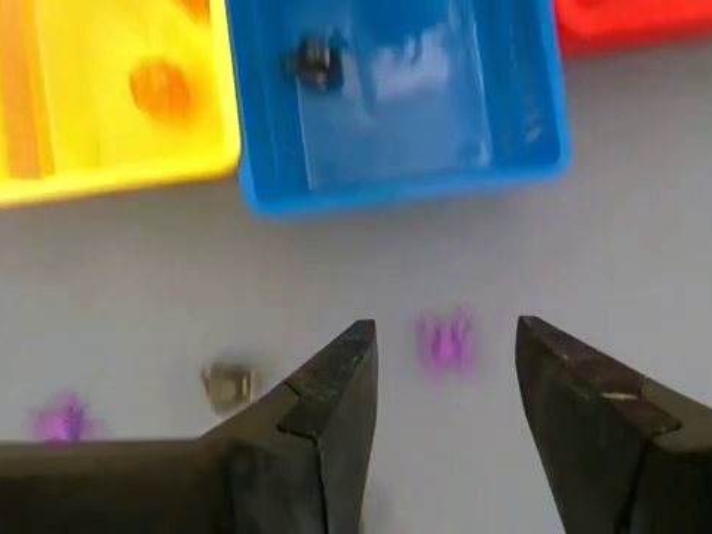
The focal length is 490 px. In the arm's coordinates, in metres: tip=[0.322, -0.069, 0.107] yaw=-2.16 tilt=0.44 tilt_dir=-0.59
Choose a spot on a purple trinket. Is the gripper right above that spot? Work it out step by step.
Purple trinket: at (444, 341)
Where the gripper would land: (420, 328)
Offset right in the picture ≈ 0.011 m
Offset up in the picture ≈ -0.005 m
Picture right, in the arm's axes = (cos(yaw), sin(yaw)) = (cos(-2.16), sin(-2.16)) = (-0.556, -0.831)
Picture up, in the arm's axes = (-sin(yaw), cos(yaw)) = (0.831, -0.556)
Move = offset right × picture right + offset up × picture up = 0.011 × (-0.556, -0.831) + (-0.005) × (0.831, -0.556) = (-0.010, -0.006) m
Target = tip + move = (0.322, -0.069) + (-0.010, -0.006) = (0.312, -0.075) m
Distance to move = √((-0.010)² + (-0.006)²) = 0.012 m
Lined up (within 0.02 m)? 0.012 < 0.02, so yes
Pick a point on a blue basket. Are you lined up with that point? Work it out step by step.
Blue basket: at (519, 155)
Where the gripper would land: (420, 328)
Offset right in the picture ≈ 0.038 m
Offset up in the picture ≈ 0.070 m
Picture right, in the arm's axes = (cos(yaw), sin(yaw)) = (cos(-2.16), sin(-2.16)) = (-0.556, -0.831)
Picture up, in the arm's axes = (-sin(yaw), cos(yaw)) = (0.831, -0.556)
Move = offset right × picture right + offset up × picture up = 0.038 × (-0.556, -0.831) + 0.070 × (0.831, -0.556) = (0.037, -0.070) m
Target = tip + move = (0.322, -0.069) + (0.037, -0.070) = (0.359, -0.139) m
Distance to move = √(0.037² + (-0.070)²) = 0.079 m
Lined up (within 0.02 m)? 0.079 ≥ 0.02, so no
